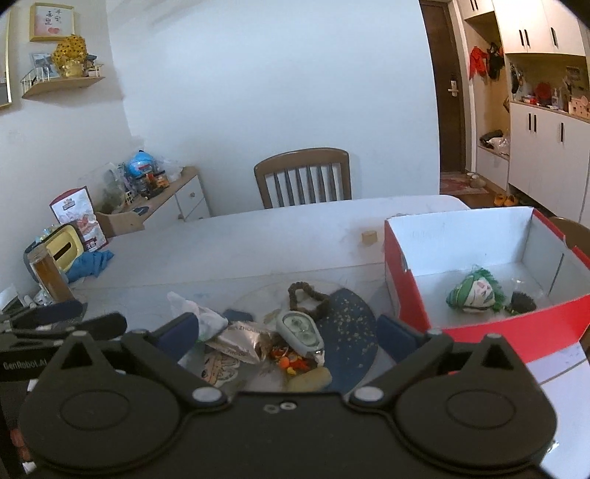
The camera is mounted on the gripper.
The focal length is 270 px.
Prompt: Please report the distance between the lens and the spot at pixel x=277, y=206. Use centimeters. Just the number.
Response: 140.1

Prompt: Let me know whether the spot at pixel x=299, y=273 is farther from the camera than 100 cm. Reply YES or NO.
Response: NO

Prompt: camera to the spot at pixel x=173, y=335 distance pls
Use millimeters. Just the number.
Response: 99

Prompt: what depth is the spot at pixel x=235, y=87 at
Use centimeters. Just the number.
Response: 114.7

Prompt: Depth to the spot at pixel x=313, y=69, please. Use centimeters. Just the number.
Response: 108.8

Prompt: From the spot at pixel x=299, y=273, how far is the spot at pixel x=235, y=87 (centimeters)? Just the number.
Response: 110.5

